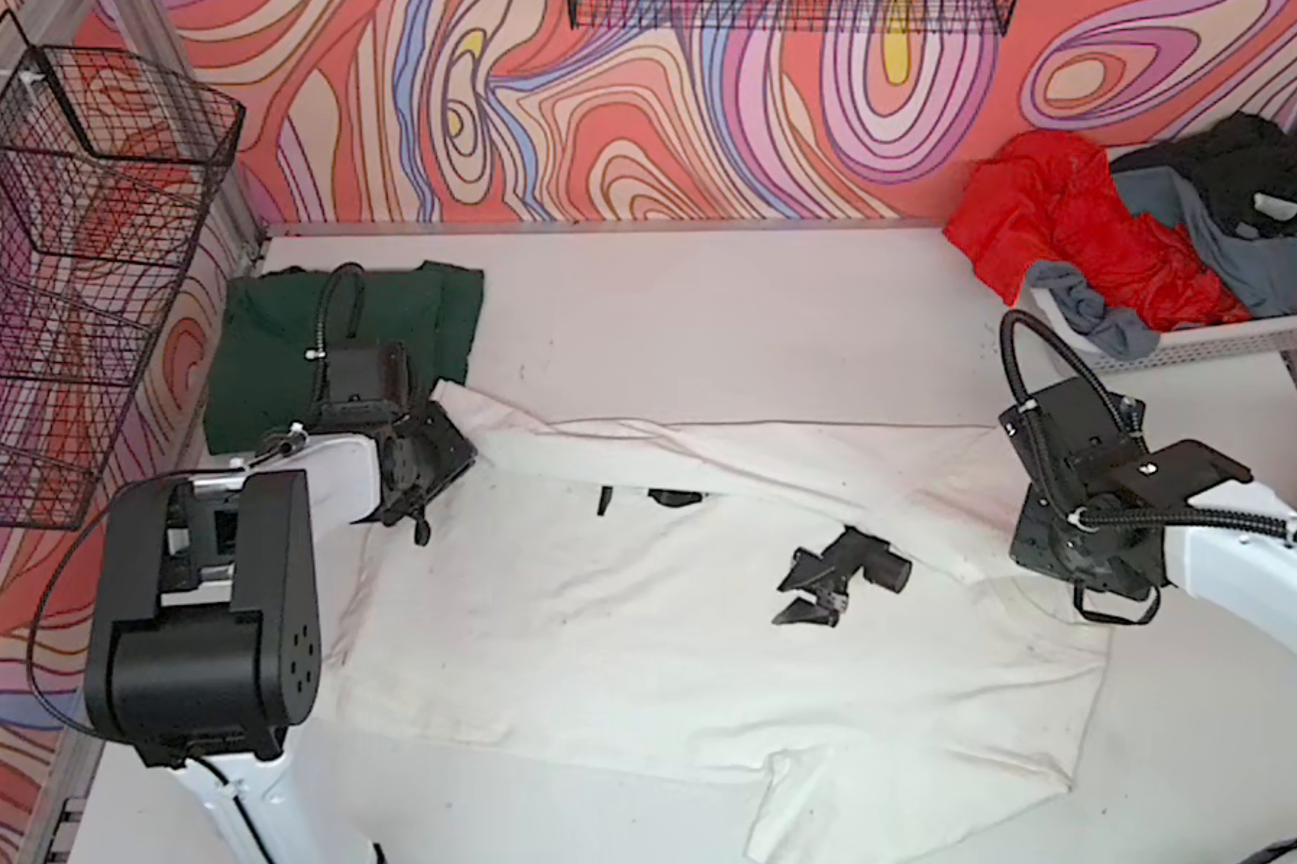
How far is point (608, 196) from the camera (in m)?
1.264
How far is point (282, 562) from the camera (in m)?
0.519
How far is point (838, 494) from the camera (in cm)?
99.4
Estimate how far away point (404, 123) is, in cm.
118.3
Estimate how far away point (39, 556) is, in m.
0.898
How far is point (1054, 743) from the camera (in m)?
0.856
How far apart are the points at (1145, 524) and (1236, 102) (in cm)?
74.6
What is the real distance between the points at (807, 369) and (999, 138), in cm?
36.7
